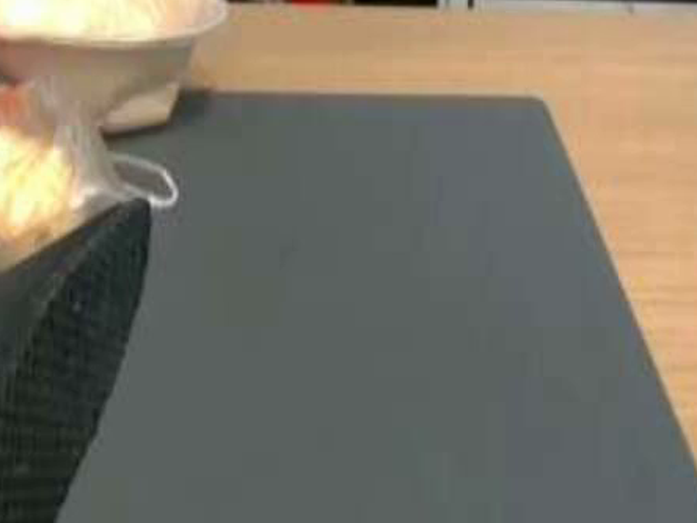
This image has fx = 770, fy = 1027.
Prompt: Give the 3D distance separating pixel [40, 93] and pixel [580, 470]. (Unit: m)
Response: 0.325 metres

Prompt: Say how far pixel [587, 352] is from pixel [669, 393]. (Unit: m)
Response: 0.039 metres

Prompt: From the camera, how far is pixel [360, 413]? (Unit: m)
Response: 0.329 metres

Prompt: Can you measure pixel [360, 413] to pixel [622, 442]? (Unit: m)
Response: 0.109 metres

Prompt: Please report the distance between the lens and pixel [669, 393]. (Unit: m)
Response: 0.331 metres

